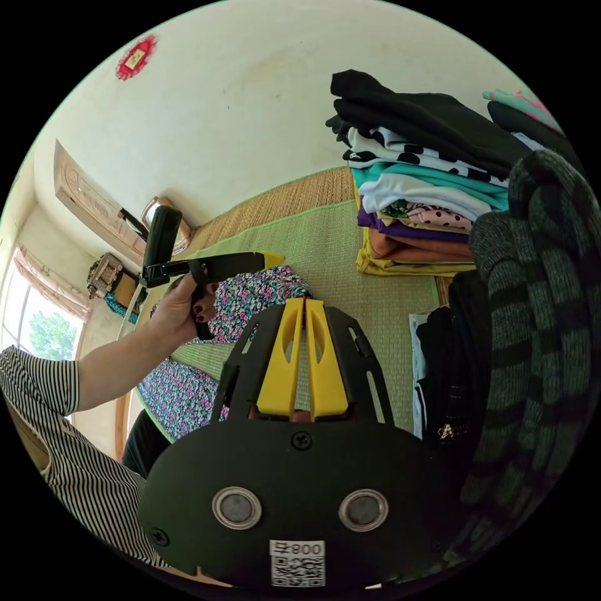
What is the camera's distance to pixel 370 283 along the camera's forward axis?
29.5 centimetres

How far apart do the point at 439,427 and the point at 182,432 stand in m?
0.545

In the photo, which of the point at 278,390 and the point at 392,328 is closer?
the point at 278,390

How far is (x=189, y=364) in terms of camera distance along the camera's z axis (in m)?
0.421

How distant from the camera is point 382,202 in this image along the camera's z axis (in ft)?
0.518

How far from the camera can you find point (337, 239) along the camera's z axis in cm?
37.5

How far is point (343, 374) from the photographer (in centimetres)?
7.1

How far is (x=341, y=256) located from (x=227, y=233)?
1.697 ft

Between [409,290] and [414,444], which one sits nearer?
[414,444]

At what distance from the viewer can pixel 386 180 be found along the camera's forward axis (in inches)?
5.44

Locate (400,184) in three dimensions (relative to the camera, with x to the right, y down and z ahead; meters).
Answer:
(0.099, -0.122, 0.137)

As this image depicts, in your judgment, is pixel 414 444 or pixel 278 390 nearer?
pixel 414 444

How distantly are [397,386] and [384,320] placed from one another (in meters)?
0.102

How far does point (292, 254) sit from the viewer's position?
41.4cm

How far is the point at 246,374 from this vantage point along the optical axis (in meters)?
0.069

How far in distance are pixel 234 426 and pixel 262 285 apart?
380 mm

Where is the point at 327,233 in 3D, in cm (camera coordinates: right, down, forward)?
(5.8, -17.2, 39.5)

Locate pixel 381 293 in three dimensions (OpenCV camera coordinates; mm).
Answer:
(132, -21, 279)

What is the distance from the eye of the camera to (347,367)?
0.073 metres

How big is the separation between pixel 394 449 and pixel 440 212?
8.88 inches

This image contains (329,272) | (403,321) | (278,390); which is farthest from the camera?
(329,272)

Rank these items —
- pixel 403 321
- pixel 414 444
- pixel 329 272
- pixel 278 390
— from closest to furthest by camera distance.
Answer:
pixel 414 444 → pixel 278 390 → pixel 403 321 → pixel 329 272

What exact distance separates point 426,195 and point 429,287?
16.1 centimetres
